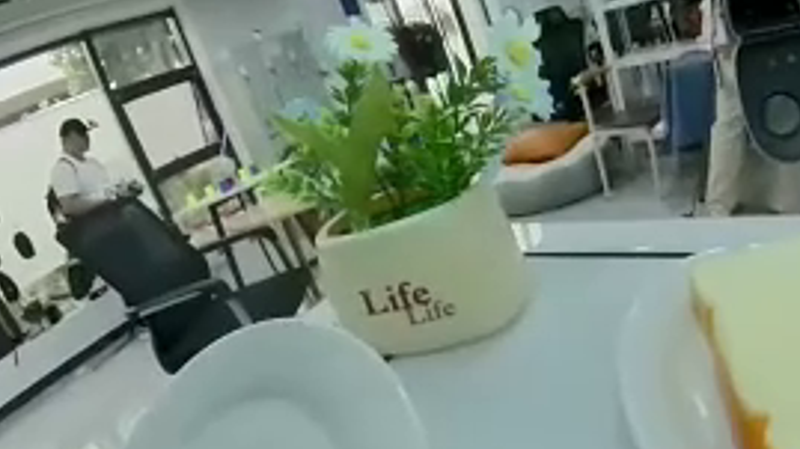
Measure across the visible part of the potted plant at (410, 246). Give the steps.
Real span ~ 14.5 cm
Endpoints: (410, 84), (410, 352)
Span in pixels = 352 - 84 = 268 px
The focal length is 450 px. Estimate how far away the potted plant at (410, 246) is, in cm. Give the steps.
Depth = focal length * real span / span in pixels = 450 * 14.5 / 268 = 24.3 cm
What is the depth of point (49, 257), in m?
3.159
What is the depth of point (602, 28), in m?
2.405
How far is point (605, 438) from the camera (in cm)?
15.7
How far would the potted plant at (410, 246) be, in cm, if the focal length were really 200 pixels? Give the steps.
Depth = focal length * real span / span in pixels = 200 * 14.5 / 268 = 10.8 cm
